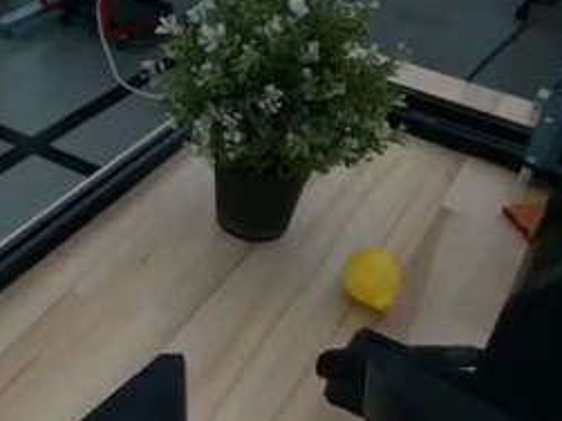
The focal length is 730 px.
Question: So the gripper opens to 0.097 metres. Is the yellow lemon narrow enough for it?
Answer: Yep.

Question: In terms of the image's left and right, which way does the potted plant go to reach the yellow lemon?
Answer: Right.

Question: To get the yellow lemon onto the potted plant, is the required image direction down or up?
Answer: Up.

